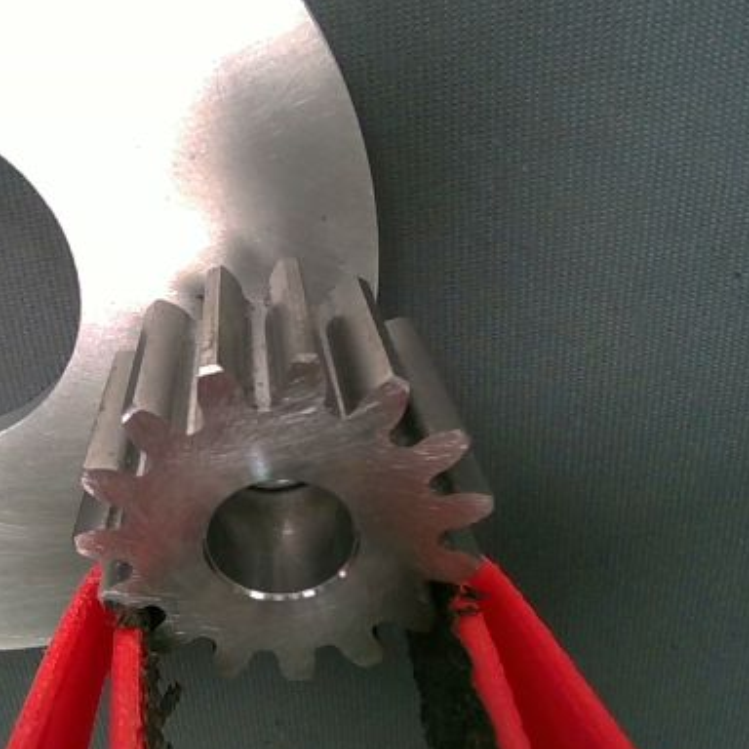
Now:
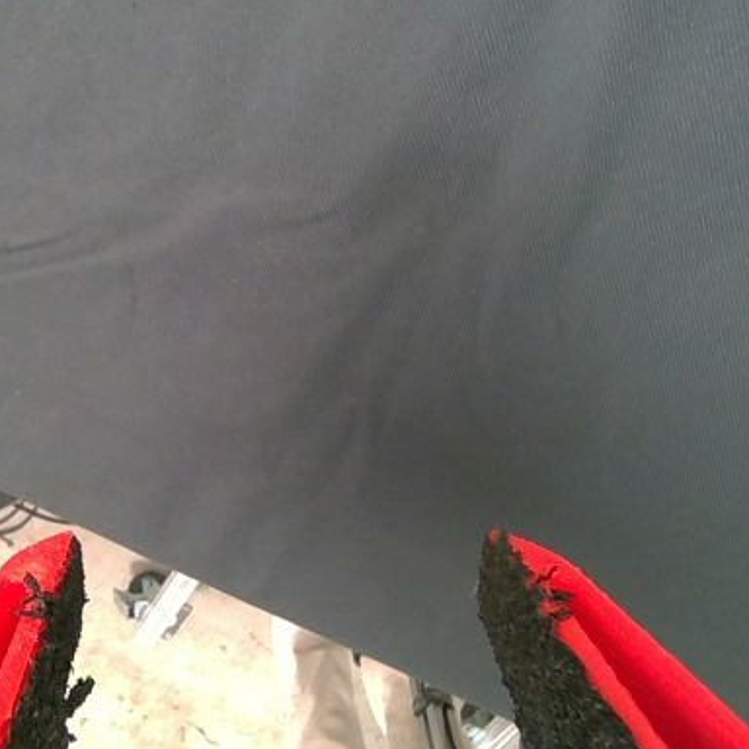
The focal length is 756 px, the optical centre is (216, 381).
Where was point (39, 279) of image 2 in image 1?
out of view
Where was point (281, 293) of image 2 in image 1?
out of view
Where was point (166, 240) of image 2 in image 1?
out of view
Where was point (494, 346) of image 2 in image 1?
out of view
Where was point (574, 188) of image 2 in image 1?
out of view
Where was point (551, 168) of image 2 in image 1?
out of view
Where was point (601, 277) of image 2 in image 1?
out of view
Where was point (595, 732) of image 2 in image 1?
on the gripper
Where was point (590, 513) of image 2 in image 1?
out of view
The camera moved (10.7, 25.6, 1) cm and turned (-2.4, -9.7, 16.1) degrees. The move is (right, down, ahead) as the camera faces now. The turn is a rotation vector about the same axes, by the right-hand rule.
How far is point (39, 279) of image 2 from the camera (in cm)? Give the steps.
Same point in image 1: out of view, so can't triangulate
Depth by eye ≈ 22.7 cm
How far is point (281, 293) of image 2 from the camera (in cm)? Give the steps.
Same point in image 1: out of view, so can't triangulate
Depth by eye ≈ 22.6 cm
